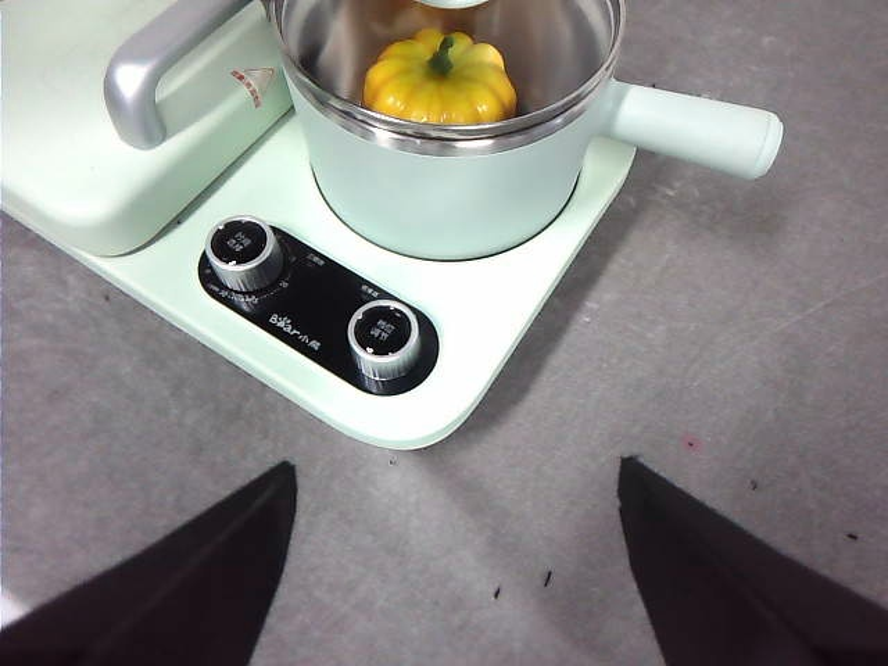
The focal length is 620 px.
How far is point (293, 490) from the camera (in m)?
0.123
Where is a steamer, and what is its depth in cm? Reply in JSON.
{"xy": [458, 188], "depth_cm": 27.6}
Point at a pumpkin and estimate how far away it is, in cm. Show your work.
Pixel: (440, 82)
Opposite edges: (369, 69), (511, 82)
Size in the image = sqrt((511 - 369)^2 + (82 - 69)^2) = 143 px
Actual size ≈ 7.3 cm
Distance = focal length * actual size / size in the image = 620 * 7.3 / 143 = 31.7 cm
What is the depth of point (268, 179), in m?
0.348
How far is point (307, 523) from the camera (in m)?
0.320
